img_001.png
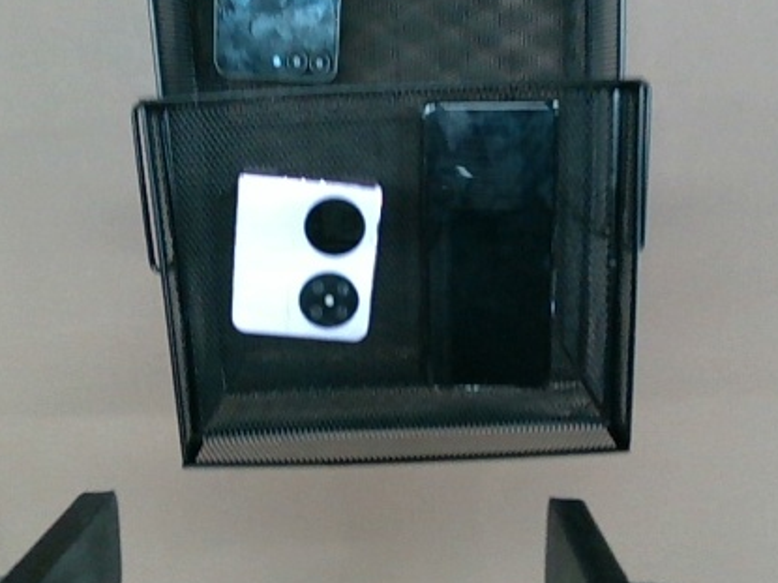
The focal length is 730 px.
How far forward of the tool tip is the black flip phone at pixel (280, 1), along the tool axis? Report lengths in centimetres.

27.2 cm or so.

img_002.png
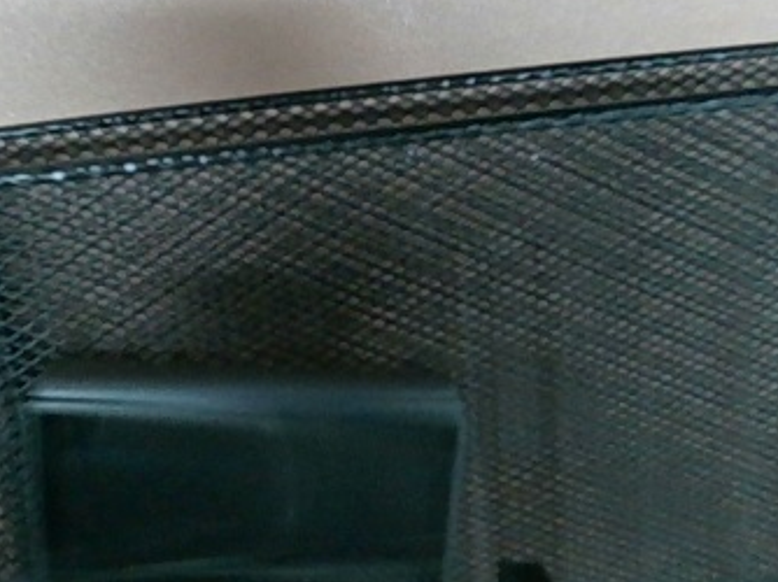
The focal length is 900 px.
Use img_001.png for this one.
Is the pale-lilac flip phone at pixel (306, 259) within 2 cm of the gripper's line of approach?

No

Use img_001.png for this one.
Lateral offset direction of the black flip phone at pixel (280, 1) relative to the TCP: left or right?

The black flip phone at pixel (280, 1)? left.

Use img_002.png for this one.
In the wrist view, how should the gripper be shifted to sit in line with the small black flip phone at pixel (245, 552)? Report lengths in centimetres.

The offset is 0.1 cm to the right and 0.4 cm up.

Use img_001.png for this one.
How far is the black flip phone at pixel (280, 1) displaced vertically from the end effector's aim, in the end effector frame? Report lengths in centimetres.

You need 17.1 cm up.

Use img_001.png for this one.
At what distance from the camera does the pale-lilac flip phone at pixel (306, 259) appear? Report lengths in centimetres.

Somewhere near 38.2 cm.

